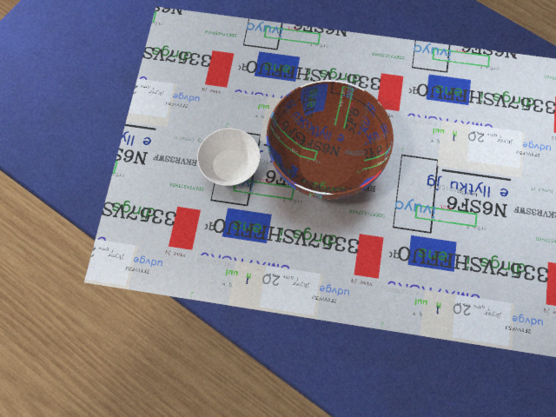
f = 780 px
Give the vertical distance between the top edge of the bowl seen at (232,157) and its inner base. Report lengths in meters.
0.028
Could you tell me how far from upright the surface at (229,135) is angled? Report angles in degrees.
31
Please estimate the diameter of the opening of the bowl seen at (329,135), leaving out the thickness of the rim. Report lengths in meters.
0.160
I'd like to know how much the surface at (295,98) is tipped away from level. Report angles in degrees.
79
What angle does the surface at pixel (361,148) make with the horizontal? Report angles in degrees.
47
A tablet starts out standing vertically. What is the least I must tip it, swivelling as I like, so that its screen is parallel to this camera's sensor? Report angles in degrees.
69
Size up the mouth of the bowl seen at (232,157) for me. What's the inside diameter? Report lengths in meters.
0.083
